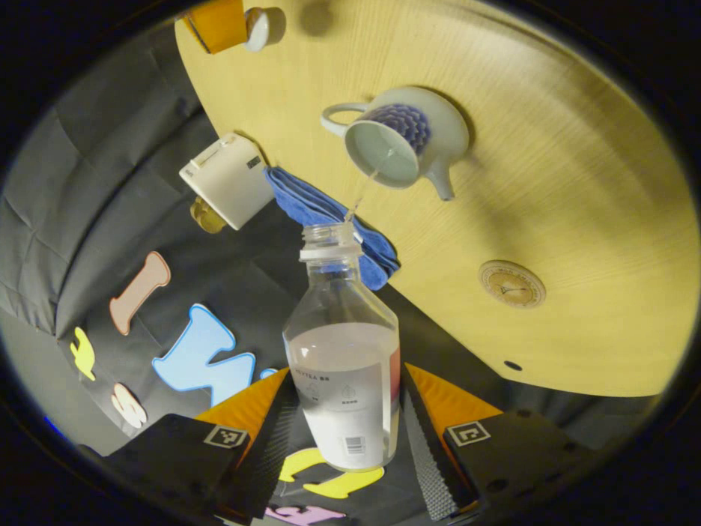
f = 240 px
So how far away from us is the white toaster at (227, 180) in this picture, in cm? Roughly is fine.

43

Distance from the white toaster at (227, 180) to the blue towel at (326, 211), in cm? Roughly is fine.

23

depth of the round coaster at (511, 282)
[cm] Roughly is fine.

27

